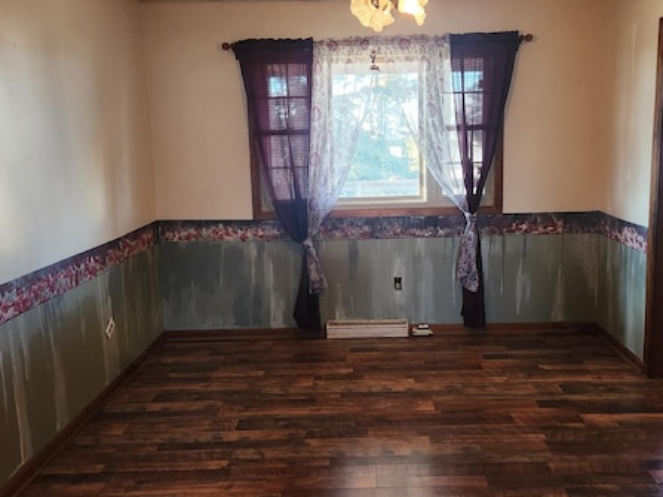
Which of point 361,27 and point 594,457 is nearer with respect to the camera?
point 594,457

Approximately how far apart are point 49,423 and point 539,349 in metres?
3.07

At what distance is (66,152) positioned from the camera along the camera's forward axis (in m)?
2.98

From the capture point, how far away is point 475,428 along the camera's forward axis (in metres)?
2.92

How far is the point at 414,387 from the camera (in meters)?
3.42

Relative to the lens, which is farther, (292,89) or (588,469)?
(292,89)

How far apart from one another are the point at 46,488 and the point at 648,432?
2884mm

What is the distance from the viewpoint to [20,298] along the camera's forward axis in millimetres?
2601

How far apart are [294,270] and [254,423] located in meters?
1.48

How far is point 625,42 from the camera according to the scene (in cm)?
358

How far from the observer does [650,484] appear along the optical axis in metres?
2.40

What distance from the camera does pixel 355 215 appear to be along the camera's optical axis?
13.9 feet

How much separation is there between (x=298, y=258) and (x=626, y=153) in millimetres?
2424

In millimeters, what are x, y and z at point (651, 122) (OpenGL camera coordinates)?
(1943, 764, -3283)

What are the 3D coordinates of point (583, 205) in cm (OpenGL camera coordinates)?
(190, 33, -414)

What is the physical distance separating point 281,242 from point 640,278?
2.51 m

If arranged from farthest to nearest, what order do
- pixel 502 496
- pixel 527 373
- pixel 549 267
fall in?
pixel 549 267 > pixel 527 373 > pixel 502 496

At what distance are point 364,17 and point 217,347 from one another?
2764mm

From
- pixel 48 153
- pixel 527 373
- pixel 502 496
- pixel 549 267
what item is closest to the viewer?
pixel 502 496

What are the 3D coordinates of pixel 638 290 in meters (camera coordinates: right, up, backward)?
(2.00, -0.27, -3.57)

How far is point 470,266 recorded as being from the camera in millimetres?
4132

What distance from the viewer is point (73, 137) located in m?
3.07

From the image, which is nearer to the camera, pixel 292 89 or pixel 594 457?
pixel 594 457
